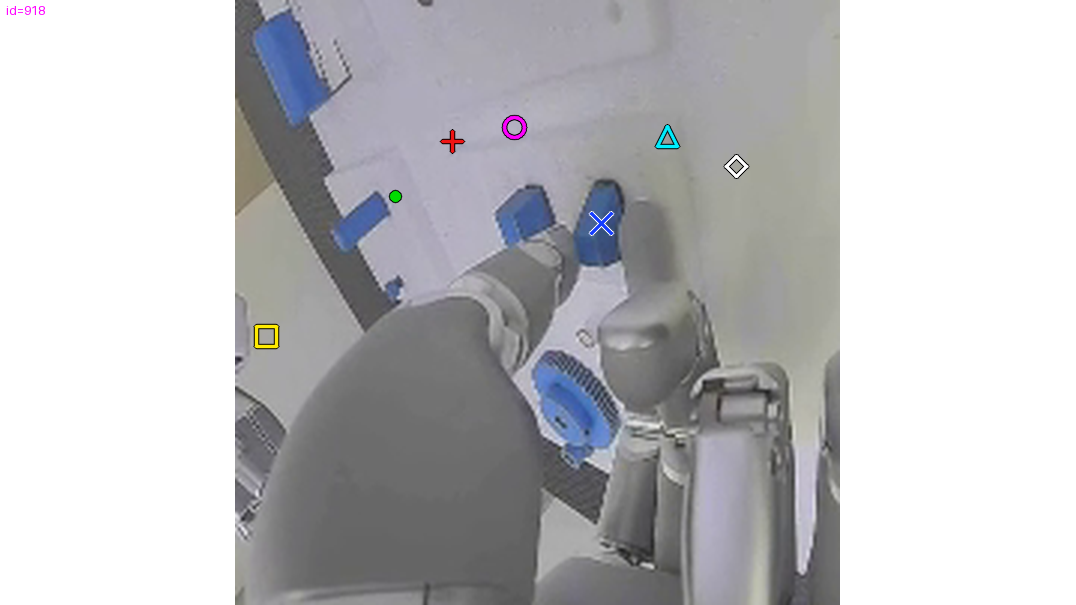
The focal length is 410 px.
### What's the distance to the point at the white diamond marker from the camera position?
9.9 centimetres

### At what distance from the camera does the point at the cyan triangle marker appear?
10.8 centimetres

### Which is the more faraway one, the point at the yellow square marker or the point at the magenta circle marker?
the point at the yellow square marker

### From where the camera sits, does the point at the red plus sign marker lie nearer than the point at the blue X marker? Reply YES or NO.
NO

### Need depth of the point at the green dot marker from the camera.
24.4 centimetres

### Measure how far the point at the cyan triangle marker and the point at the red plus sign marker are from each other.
10.8 centimetres

